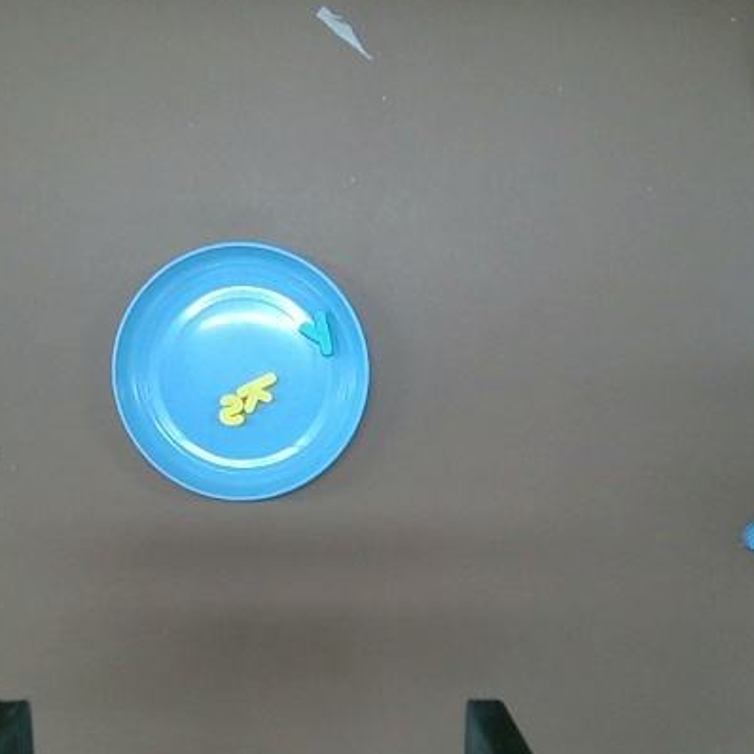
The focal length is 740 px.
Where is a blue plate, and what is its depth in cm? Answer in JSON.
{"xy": [239, 374], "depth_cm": 58.3}
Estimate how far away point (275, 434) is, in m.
0.59
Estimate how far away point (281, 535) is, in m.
0.60
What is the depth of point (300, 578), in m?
0.60
